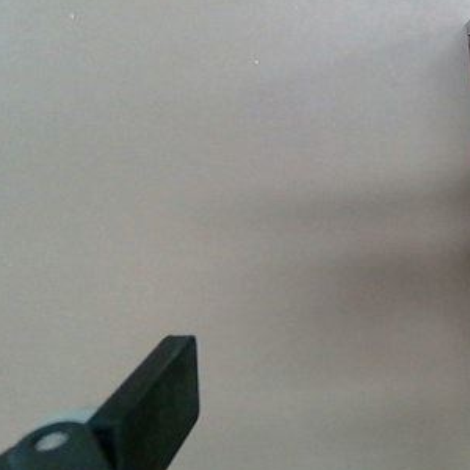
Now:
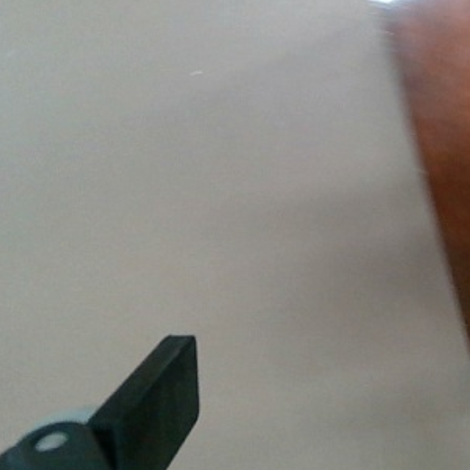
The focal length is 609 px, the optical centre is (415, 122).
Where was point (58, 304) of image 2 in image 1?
[79, 275]
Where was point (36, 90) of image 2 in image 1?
[92, 57]
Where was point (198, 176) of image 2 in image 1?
[241, 165]
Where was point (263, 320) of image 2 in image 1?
[284, 319]
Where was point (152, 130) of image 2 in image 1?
[202, 114]
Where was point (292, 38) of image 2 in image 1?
[357, 41]
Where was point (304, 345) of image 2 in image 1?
[321, 350]
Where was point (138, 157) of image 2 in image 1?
[184, 138]
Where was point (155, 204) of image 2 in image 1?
[194, 188]
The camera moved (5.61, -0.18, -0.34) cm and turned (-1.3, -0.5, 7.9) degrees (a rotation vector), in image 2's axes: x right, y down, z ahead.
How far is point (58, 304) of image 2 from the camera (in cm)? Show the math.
In image 1: (79, 275)
Lens distortion: small
Corrected for the turn = (79, 275) rotated by (1.3, 0.5, -7.9) degrees = (111, 304)
Disparity in x = 111 - 58 = 53 px
Pixels from centre = 111 - 415 = -304 px
Depth = (focal length * move right - pixels from centre * move ahead) / disparity = (609 * 5.61 - (-304) * (-0.34)) / 53 = (3416.49 - 103.36) / 53 = 3313.13 / 53 = 62.5 cm
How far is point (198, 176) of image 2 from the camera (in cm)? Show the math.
In image 1: (241, 165)
Lens distortion: small
Corrected for the turn = (241, 165) rotated by (1.3, 0.5, -7.9) degrees = (254, 174)
Disparity in x = 254 - 198 = 56 px
Pixels from centre = 254 - 415 = -161 px
Depth = (focal length * move right - pixels from centre * move ahead) / disparity = (609 * 5.61 - (-161) * (-0.34)) / 56 = (3416.49 - 54.74) / 56 = 3361.75 / 56 = 60.0 cm
